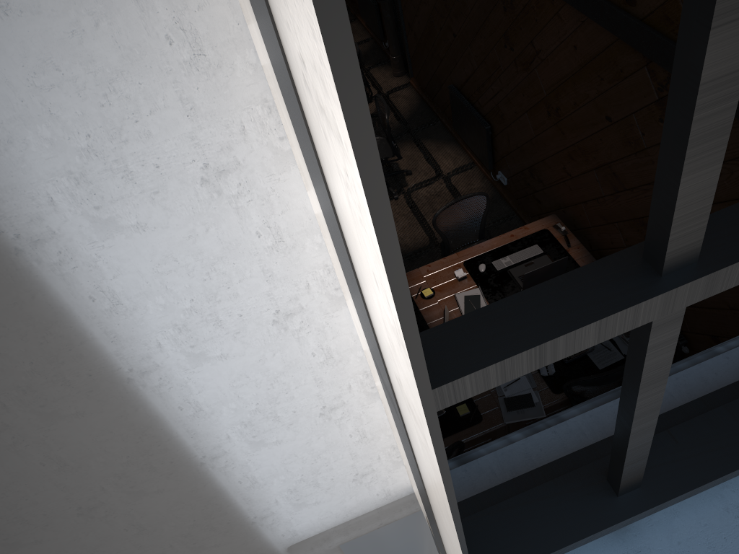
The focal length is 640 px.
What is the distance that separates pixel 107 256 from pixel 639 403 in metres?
0.99

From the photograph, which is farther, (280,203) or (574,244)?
(574,244)

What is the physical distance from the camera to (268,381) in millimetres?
1357

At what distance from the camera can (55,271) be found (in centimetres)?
101

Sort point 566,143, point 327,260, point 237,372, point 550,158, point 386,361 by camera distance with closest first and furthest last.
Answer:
point 386,361, point 327,260, point 237,372, point 566,143, point 550,158

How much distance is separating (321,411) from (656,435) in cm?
84

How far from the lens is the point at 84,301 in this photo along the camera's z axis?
1062mm

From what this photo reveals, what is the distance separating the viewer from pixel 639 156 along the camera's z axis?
14.5ft

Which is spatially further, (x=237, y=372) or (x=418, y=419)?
(x=237, y=372)

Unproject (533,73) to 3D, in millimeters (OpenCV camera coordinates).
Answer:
(1404, -1744, 5474)

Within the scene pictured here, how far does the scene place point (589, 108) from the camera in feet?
15.8

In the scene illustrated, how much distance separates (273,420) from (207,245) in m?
0.54

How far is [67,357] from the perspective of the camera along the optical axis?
1131mm

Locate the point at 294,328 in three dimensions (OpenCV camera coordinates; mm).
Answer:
(-150, 103, 1273)

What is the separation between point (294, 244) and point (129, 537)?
0.95 meters

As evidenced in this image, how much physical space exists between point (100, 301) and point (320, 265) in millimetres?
381

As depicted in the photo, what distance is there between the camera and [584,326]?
3.02ft

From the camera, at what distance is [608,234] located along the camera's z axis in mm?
5288

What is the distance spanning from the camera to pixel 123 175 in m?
0.94

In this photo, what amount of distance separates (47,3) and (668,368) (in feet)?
3.66

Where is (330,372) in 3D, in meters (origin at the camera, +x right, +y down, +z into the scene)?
(-0.09, 0.21, 1.40)

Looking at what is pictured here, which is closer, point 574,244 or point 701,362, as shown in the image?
point 701,362

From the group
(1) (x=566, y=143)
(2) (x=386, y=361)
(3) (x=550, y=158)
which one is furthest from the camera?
(3) (x=550, y=158)
